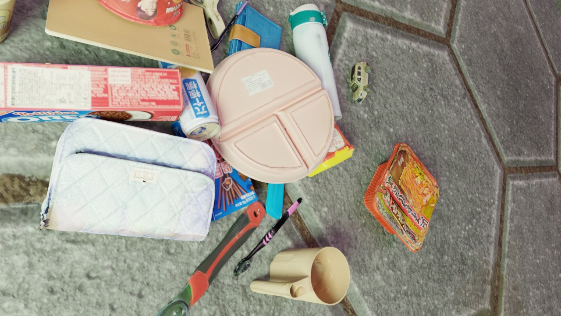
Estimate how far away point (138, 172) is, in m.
0.464
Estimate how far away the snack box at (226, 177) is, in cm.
61.4
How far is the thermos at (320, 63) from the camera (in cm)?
76.4
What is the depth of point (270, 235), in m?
0.654
